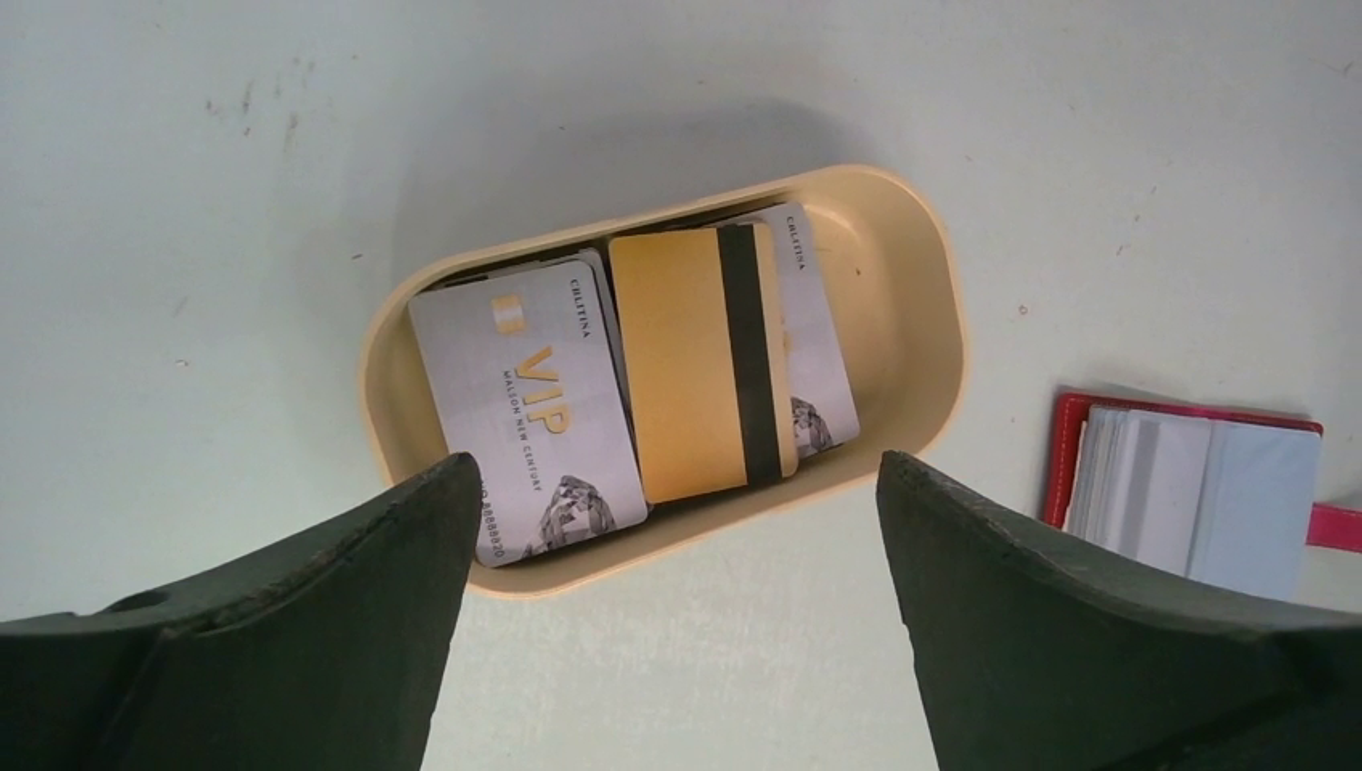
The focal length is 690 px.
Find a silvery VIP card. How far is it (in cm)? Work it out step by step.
Pixel: (513, 341)
Edge pixels: (497, 277), (571, 543)
Size in pixels = sqrt((571 - 497)^2 + (543 - 277)^2) = 276 px
Real size: about 8.5 cm
Depth = focal length * real size / size in pixels = 690 * 8.5 / 276 = 21.2 cm
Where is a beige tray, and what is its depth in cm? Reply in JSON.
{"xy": [882, 244], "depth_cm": 25.4}
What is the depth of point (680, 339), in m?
0.222
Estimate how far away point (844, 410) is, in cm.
24.4
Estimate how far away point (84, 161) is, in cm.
19.9
